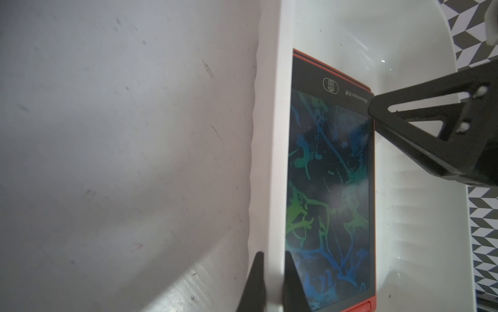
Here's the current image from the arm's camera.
I'm aiming for the tablet: left or right from here? Reply in plain English. The tablet? right.
Where does the tablet lie vertically with respect to the gripper's line of approach, according to the wrist camera? No need to be exact. Reply in plain English. Shift 5 millimeters up to line up.
How far is it, along the gripper's heading, from the fingertips to the tablet? No need to be exact. Reply in plain English. 56 millimeters in the pointing direction.
